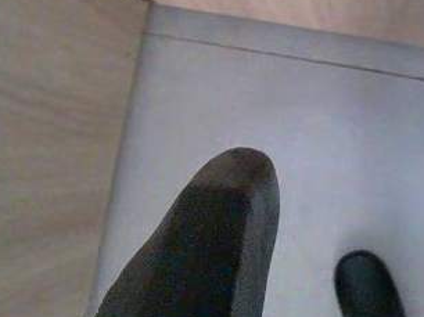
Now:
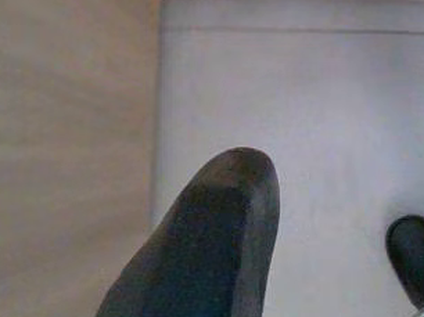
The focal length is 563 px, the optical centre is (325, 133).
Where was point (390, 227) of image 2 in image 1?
[339, 260]
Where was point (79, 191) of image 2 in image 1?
[27, 189]
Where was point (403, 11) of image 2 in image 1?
[383, 51]
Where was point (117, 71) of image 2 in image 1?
[86, 74]
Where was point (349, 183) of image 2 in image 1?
[306, 211]
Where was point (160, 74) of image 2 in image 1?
[137, 77]
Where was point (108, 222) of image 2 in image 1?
[57, 219]
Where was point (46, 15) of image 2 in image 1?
[10, 21]
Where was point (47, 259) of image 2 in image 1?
out of view
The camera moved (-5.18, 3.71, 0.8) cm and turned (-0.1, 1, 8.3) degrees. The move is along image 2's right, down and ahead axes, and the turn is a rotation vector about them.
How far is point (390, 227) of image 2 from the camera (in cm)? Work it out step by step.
Match in image 1: (339, 260)
Lens distortion: small
Corrected for the turn = (339, 260) rotated by (0.1, -1, -8.3) degrees = (347, 256)
Parallax in x = 347 − 390 = -43 px
Pixels from centre = 347 − 325 = 22 px
Depth = (focal length × move right − pixels from centre × move ahead) / parallax = (563 × (-5.18) − 22 × 0.8) / (-43) = (-2916.34 − 17.6) / (-43) = -2933.94 / (-43) = 68.2 cm
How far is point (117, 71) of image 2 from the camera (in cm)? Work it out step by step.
Match in image 1: (86, 74)
Lens distortion: small
Corrected for the turn = (86, 74) rotated by (0.1, -1, -8.3) degrees = (68, 109)
Parallax in x = 68 − 117 = -49 px
Pixels from centre = 68 − 325 = -257 px
Depth = (focal length × move right − pixels from centre × move ahead) / parallax = (563 × (-5.18) − (-257) × 0.8) / (-49) = (-2916.34 − (-205.6)) / (-49) = -2710.74 / (-49) = 55.3 cm
